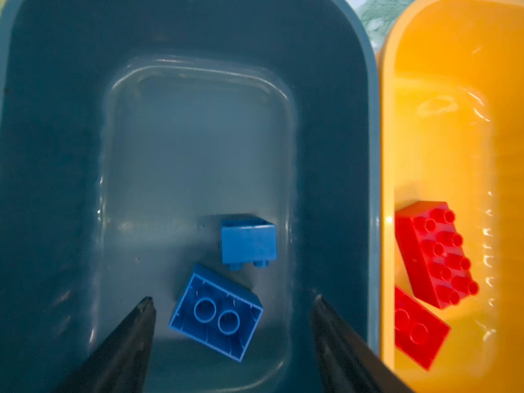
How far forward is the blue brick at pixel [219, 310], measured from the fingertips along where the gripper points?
0.025m
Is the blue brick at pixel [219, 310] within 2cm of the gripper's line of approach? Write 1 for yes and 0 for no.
0
